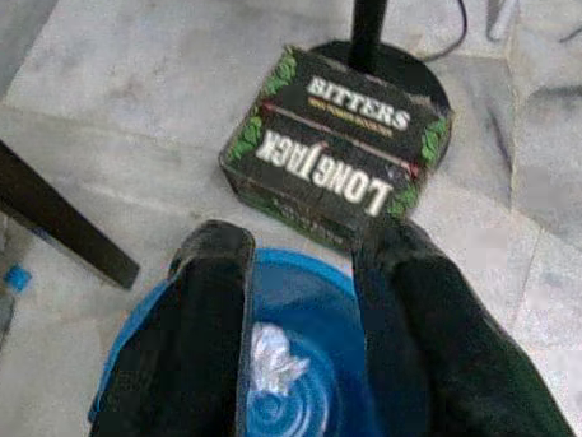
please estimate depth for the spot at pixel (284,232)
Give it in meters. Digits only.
0.739
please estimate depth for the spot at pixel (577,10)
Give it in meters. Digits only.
0.857
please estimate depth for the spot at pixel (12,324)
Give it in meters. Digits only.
0.696
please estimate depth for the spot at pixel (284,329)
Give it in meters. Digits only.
0.676
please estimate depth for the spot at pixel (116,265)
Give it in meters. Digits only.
0.648
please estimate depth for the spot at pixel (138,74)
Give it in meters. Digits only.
0.830
